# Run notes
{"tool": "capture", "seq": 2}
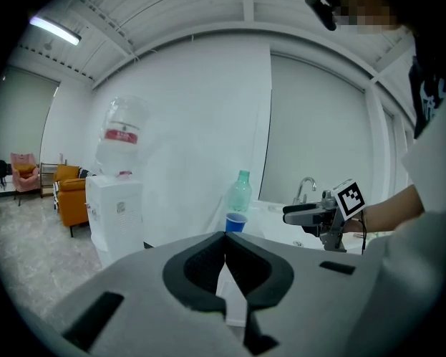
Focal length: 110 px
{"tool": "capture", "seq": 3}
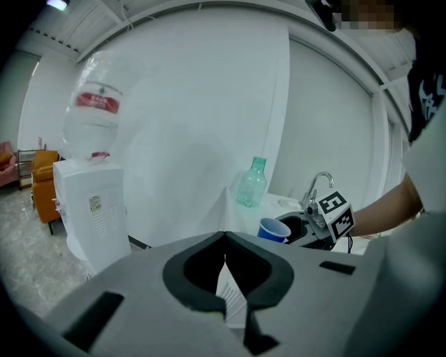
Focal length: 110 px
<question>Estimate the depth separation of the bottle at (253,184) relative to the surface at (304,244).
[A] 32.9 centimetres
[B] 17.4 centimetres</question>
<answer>[A] 32.9 centimetres</answer>
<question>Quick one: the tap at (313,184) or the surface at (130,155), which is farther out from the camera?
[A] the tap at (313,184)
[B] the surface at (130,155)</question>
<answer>[B] the surface at (130,155)</answer>
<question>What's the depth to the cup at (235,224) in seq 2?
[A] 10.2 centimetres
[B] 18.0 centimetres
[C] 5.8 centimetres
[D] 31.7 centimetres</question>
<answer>[D] 31.7 centimetres</answer>
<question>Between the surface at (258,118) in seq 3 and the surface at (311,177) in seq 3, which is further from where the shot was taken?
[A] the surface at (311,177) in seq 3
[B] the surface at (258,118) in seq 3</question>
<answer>[A] the surface at (311,177) in seq 3</answer>
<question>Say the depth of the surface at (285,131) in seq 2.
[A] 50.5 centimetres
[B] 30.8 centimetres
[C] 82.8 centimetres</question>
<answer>[C] 82.8 centimetres</answer>
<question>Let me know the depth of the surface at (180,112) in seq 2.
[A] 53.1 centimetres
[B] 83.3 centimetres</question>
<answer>[B] 83.3 centimetres</answer>
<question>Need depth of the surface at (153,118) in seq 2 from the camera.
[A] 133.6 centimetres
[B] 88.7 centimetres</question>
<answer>[B] 88.7 centimetres</answer>
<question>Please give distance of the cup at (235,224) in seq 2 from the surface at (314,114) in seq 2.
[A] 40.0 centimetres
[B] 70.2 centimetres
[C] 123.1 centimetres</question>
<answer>[C] 123.1 centimetres</answer>
